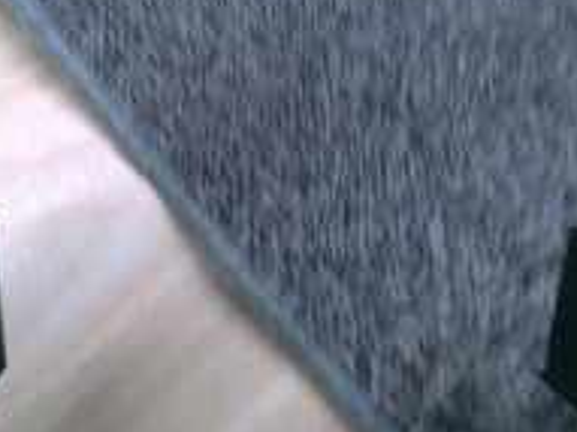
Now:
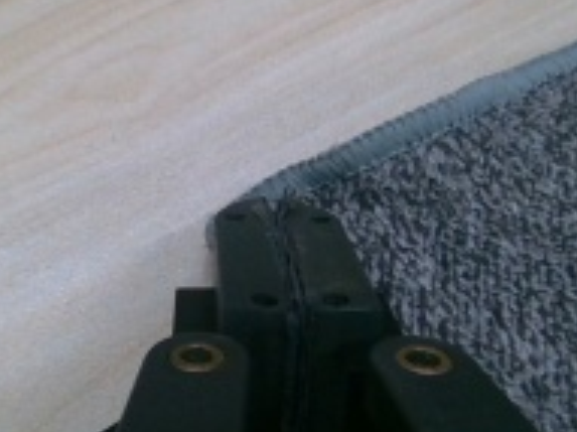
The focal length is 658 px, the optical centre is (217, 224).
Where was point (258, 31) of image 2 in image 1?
out of view
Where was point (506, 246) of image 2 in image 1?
out of view
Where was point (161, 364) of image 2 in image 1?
on the gripper
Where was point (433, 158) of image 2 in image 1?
out of view
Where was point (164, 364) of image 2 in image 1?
on the gripper
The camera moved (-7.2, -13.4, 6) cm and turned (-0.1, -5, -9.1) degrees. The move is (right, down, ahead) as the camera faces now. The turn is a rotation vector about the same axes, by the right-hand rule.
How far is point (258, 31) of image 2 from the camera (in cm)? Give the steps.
Same point in image 1: out of view, so can't triangulate
Depth by eye ≈ 13.9 cm
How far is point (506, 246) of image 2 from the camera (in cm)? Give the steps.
Same point in image 1: out of view, so can't triangulate
Depth by eye ≈ 10.1 cm
